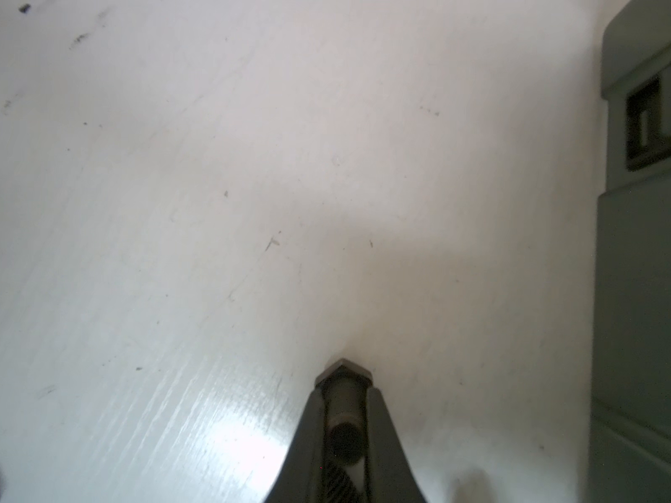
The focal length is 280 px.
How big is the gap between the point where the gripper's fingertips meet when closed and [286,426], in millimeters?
34

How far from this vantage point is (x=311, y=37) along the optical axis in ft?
0.408

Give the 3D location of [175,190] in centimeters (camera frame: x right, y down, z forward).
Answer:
(-6.8, -2.5, 12.3)

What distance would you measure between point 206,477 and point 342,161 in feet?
0.431

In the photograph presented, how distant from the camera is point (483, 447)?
0.362 ft

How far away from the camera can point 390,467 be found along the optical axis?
0.063 metres

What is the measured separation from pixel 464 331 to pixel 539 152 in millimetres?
78

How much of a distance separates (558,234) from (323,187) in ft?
0.325

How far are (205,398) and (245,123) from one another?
0.356 ft

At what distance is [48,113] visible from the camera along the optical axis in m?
0.129

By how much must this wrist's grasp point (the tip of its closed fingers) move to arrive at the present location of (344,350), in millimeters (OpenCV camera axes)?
(1, -11, 20)

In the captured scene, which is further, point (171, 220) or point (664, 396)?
point (171, 220)

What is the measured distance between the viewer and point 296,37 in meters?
0.125

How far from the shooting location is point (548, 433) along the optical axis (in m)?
0.109

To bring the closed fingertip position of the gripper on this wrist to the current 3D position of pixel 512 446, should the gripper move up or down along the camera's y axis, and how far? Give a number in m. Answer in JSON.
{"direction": "down", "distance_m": 0.024}

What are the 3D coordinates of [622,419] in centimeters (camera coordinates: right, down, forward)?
(9.6, 5.3, 9.2)

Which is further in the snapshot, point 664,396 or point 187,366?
point 187,366

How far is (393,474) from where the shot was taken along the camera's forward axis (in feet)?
0.202

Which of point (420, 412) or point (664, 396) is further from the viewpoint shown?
point (420, 412)

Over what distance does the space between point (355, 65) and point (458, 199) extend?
7.1 cm

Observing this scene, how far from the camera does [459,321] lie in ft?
0.372

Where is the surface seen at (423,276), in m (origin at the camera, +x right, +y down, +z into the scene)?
(0.037, 0.009, 0.115)

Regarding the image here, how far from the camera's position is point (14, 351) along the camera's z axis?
12.2 cm

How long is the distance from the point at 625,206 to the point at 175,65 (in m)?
0.189

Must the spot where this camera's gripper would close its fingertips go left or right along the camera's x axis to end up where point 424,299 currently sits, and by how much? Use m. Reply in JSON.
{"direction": "right", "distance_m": 0.034}
